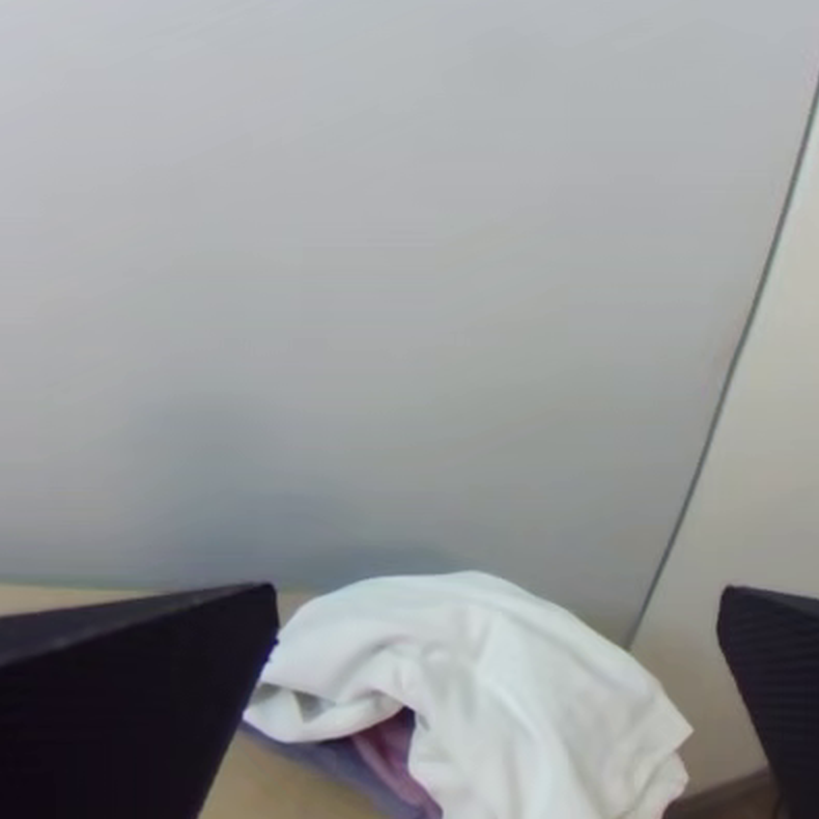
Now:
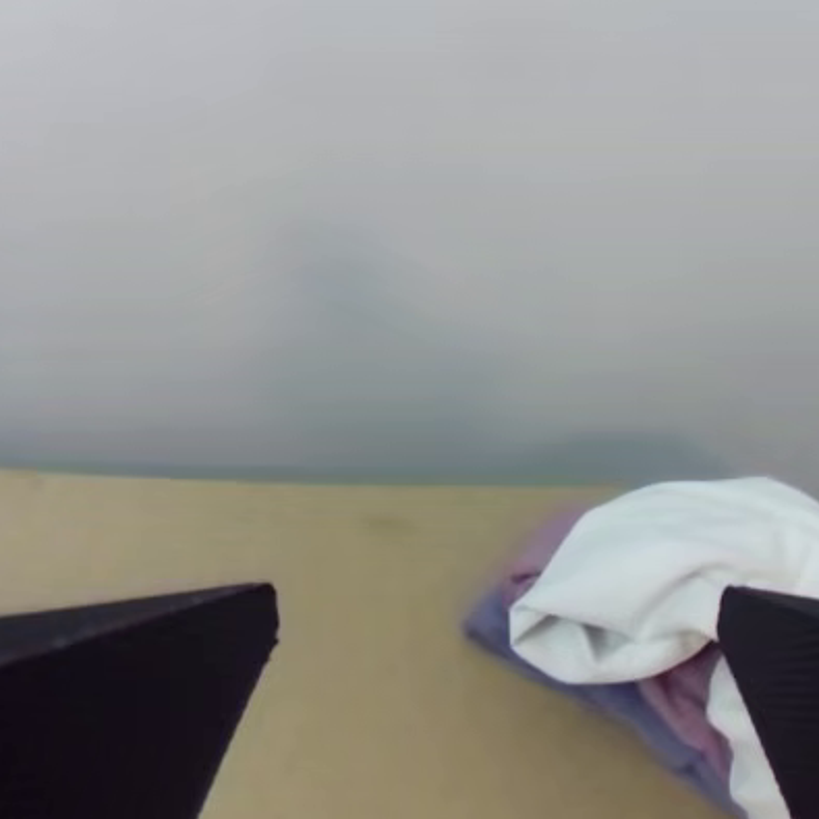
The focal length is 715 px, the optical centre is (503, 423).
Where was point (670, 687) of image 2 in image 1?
[385, 750]
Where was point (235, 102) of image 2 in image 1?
[29, 253]
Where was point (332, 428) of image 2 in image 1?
[117, 541]
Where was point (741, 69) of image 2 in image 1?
[455, 211]
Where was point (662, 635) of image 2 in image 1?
[357, 698]
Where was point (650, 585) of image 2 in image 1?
[343, 656]
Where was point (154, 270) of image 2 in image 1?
out of view
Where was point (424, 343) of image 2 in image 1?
[188, 465]
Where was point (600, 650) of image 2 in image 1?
[308, 712]
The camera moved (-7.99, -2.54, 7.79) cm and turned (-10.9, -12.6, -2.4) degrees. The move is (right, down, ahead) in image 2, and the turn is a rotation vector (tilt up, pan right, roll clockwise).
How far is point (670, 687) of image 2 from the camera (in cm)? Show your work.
Match in image 1: (385, 750)
Lens distortion: too large to triangulate
Depth ~ 37.8 cm
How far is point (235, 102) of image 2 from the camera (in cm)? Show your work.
Match in image 1: (29, 253)
Lens distortion: too large to triangulate
Depth ~ 40.7 cm
